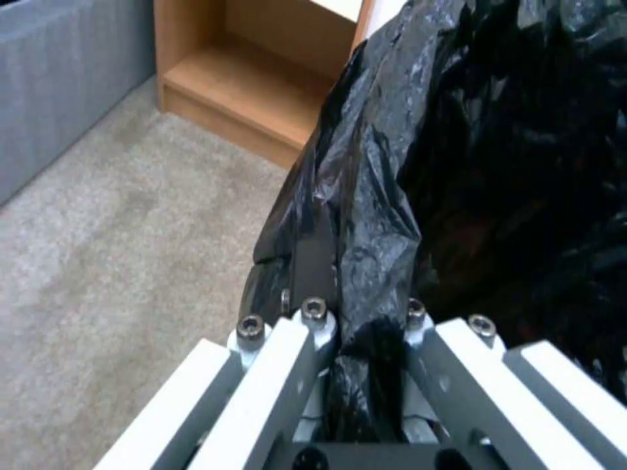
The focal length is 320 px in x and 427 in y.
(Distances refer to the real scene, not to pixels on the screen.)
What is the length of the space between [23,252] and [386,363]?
1.886 feet

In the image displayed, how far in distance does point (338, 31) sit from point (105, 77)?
56.1cm

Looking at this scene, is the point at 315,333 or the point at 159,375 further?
the point at 159,375

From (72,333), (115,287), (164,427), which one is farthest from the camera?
(115,287)

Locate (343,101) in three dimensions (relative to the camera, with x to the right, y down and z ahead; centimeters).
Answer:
(1.4, -4.6, 14.7)

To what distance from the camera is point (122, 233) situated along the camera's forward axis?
1.727 ft

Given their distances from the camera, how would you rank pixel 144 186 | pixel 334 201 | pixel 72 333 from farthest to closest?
pixel 144 186
pixel 72 333
pixel 334 201

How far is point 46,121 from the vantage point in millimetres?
523

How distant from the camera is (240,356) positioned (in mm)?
88

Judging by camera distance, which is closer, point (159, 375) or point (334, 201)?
point (334, 201)

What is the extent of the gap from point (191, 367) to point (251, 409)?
2.1cm

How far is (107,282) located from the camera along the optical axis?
47.3 centimetres

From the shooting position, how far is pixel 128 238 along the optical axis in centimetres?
52.5

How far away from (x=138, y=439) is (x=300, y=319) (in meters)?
0.047

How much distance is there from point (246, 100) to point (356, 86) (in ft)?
2.075

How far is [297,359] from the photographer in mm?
80

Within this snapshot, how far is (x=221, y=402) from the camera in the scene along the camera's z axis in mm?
78

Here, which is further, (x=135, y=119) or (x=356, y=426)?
(x=135, y=119)

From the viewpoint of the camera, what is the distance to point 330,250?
0.114m

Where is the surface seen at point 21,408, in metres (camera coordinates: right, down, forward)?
(-0.332, 0.148, 0.361)

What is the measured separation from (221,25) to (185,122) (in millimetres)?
286

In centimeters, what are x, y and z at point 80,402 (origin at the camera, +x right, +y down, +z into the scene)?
(-27.8, 15.1, 37.9)

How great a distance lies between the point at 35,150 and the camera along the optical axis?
0.516 meters
